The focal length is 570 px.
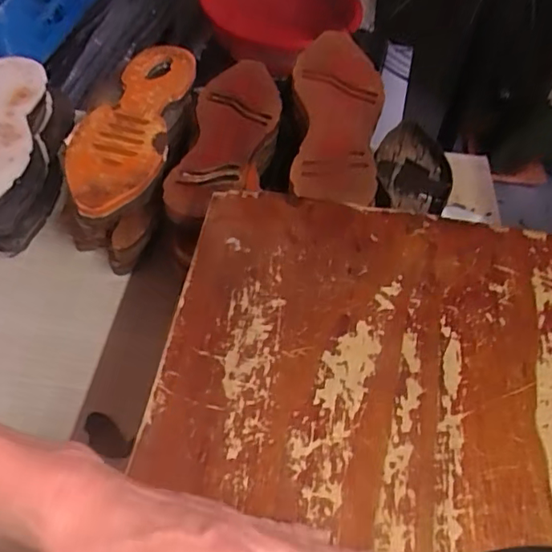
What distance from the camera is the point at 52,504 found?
10.28 inches

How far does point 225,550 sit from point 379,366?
18.5cm

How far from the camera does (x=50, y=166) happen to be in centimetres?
74.5

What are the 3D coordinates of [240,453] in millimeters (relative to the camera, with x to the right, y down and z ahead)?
(-23, 115, 369)

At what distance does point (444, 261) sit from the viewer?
0.462 metres

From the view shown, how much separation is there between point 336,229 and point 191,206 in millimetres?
167

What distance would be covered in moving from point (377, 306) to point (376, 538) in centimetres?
16.6

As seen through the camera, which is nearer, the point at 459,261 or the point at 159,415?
the point at 159,415

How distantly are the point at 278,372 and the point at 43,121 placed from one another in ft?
1.783

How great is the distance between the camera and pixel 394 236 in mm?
476

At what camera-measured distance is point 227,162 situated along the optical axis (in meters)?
0.612

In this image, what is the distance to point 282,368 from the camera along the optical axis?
40.4cm

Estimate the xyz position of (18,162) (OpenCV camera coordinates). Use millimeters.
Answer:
(-291, -128, 640)

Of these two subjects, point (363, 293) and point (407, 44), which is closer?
point (363, 293)

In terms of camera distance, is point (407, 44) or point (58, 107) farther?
point (407, 44)

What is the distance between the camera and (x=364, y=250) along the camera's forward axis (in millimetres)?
470

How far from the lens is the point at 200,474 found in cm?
36.0

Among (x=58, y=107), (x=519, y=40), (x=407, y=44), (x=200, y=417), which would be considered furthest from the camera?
(x=407, y=44)

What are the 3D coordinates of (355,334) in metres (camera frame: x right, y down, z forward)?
(0.059, 0.043, 0.423)

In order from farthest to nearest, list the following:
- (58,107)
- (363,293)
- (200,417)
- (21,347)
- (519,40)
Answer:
1. (519,40)
2. (58,107)
3. (21,347)
4. (363,293)
5. (200,417)

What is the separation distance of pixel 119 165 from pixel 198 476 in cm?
36.3

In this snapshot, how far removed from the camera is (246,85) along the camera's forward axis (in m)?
0.692

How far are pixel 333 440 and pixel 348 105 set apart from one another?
448mm
